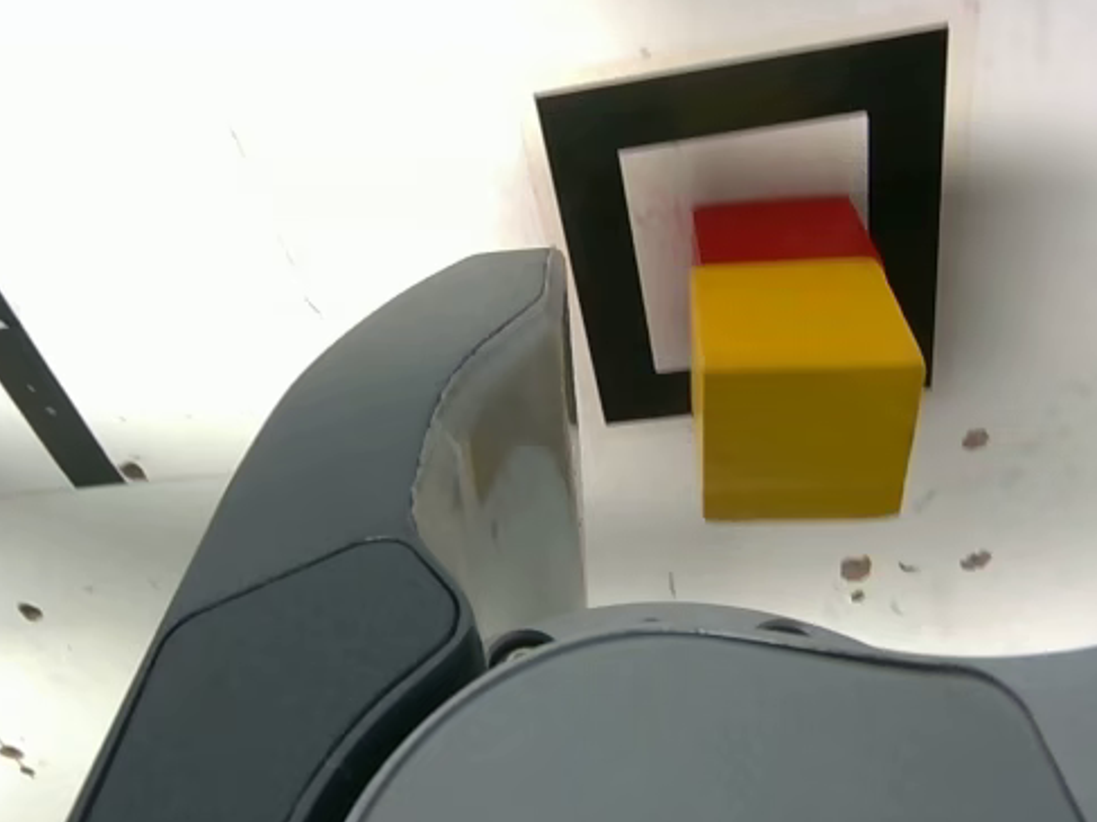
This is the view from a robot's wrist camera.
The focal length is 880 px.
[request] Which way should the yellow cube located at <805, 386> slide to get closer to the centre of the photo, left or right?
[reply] left
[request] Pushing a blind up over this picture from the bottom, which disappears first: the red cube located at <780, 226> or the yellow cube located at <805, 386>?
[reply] the yellow cube
